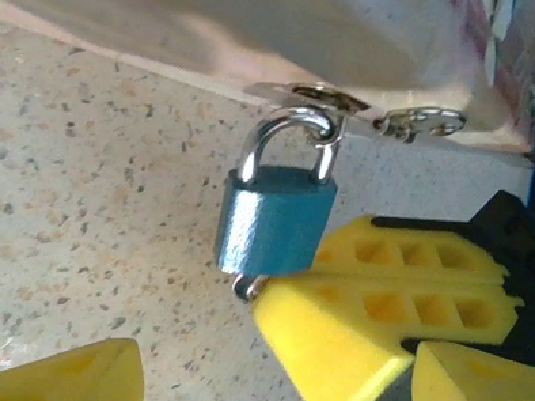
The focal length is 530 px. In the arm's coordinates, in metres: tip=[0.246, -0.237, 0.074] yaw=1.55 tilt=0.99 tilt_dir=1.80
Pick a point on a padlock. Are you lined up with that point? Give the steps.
Padlock: at (274, 215)
Spot straight below the gripper: (61, 275)
Gap right in the image: about 0.022 m
Gap up in the image: about 0.018 m
Image right, in the arm's axes = (cos(yaw), sin(yaw)) = (cos(1.55), sin(1.55)) = (0.021, 1.000)
Image up, in the arm's axes = (-sin(yaw), cos(yaw)) = (-1.000, 0.021)
Move = gap right * image right + gap up * image up = 0.022 * (0.021, 1.000) + 0.018 * (-1.000, 0.021) = (-0.018, 0.022) m
Goal = tip + move = (0.246, -0.237) + (-0.018, 0.022) = (0.228, -0.215) m
Distance to move = sqrt((-0.018)^2 + 0.022^2) = 0.028 m
Lined up (within 0.02 m)? 0.028 >= 0.02, so no
